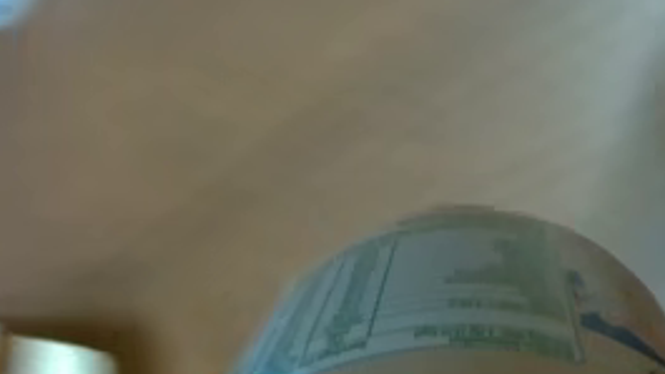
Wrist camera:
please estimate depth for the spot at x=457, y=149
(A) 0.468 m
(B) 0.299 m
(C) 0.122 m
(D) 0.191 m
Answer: (B)
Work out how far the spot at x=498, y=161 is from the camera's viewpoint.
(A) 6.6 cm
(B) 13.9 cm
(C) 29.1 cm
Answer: (C)
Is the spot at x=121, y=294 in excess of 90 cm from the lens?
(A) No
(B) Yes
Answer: (A)
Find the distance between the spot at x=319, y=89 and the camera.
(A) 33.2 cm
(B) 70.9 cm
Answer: (A)
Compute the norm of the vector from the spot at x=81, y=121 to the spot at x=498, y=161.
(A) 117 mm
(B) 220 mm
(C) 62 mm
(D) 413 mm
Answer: (B)
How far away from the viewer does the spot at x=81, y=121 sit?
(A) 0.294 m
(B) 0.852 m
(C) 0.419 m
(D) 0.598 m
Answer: (C)
